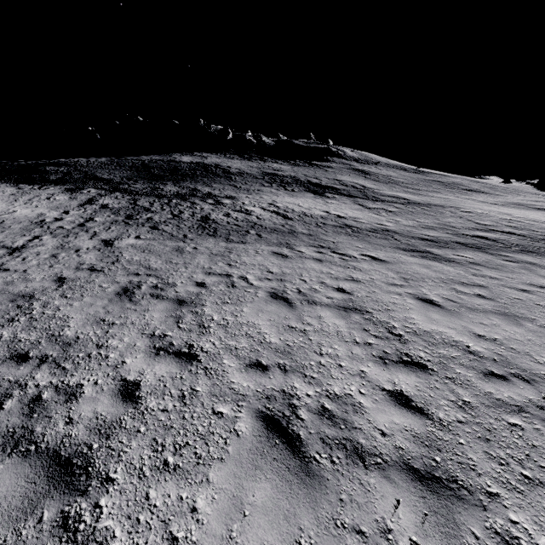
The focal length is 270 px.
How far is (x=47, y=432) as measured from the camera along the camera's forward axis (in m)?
3.43

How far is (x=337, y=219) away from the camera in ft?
62.7

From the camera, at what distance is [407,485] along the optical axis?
117 inches

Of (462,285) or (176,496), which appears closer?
(176,496)

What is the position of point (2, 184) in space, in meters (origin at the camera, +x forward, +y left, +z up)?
(26.08, 25.87, 8.43)

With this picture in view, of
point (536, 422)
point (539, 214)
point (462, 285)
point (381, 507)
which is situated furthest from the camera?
point (539, 214)

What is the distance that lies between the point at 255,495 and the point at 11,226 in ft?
58.3

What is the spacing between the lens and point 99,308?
645 centimetres

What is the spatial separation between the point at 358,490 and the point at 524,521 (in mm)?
1611

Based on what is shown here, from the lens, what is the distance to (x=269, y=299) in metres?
7.23

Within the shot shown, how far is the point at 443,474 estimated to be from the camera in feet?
10.2

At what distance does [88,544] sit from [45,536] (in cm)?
42

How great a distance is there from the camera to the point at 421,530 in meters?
2.61

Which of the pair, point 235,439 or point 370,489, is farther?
point 235,439

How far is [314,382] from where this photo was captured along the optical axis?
4398 millimetres

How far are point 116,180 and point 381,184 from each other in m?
35.2

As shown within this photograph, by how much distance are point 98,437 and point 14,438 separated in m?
1.00

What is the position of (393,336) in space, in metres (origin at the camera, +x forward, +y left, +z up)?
(5.77, -2.57, -1.36)

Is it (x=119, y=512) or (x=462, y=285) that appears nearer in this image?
(x=119, y=512)

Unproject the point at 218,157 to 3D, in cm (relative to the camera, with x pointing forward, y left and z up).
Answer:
(4856, 964, 2041)

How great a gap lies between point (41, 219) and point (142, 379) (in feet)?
53.9

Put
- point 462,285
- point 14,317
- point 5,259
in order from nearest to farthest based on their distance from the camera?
1. point 14,317
2. point 462,285
3. point 5,259

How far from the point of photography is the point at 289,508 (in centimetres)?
273
